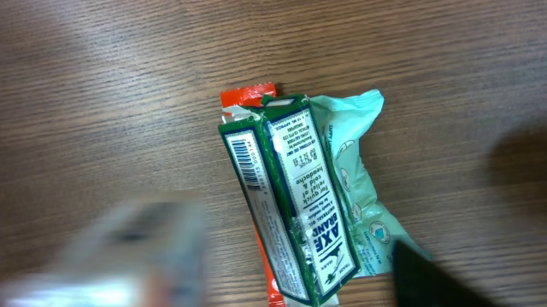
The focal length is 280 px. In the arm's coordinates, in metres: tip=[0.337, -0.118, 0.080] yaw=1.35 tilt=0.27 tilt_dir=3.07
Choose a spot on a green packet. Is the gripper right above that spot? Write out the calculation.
Green packet: pixel (289, 182)
Going straight down, the gripper lands at: (274, 220)
Offset right in the picture ≈ 0.006 m
Offset up in the picture ≈ 0.019 m
Picture right, in the arm's axes = (cos(yaw), sin(yaw)) = (cos(1.35), sin(1.35)) = (0.219, 0.976)
Picture up, in the arm's axes = (-sin(yaw), cos(yaw)) = (-0.976, 0.219)
Move = offset right × picture right + offset up × picture up = 0.006 × (0.219, 0.976) + 0.019 × (-0.976, 0.219) = (-0.017, 0.010) m
Goal = tip + move = (0.337, -0.118) + (-0.017, 0.010) = (0.320, -0.108) m
Length of the move = √((-0.017)² + 0.010²) = 0.01972 m
Lined up (within 0.02 m)? 0.01972 < 0.02, so yes
